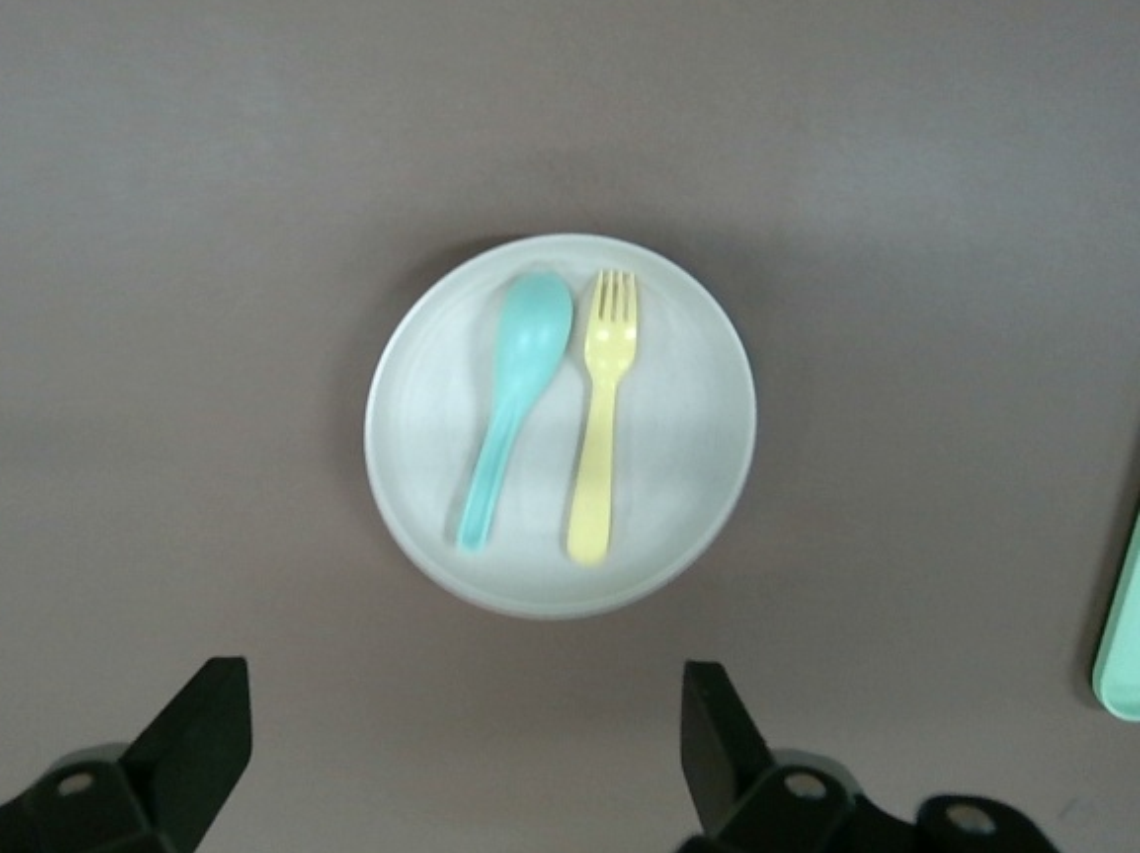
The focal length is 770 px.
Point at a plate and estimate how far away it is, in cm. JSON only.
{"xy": [686, 397], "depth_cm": 39.7}
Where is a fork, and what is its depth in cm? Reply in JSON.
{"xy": [615, 307], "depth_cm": 37.5}
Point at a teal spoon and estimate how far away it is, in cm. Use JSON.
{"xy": [536, 318], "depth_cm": 36.5}
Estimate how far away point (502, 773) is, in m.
0.452
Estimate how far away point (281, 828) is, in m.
0.440
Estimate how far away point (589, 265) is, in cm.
37.2
